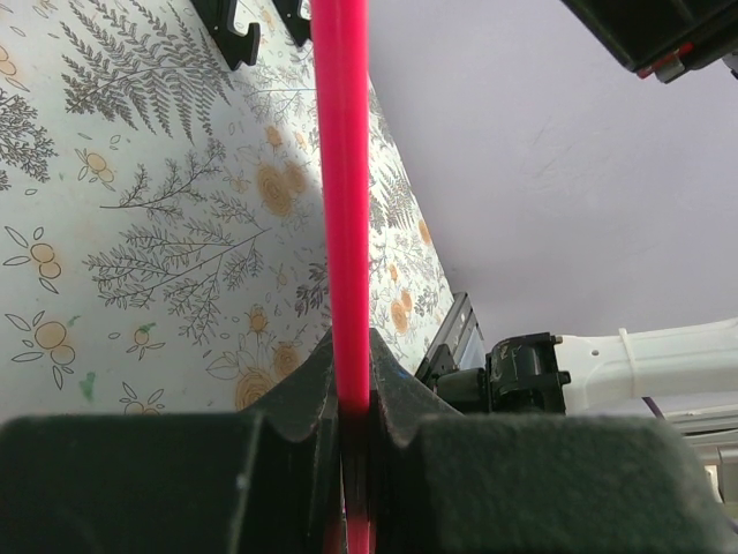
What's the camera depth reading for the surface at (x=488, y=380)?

48.9 centimeters

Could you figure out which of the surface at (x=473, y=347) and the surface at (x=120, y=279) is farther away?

the surface at (x=473, y=347)

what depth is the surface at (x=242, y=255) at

31.4 centimeters

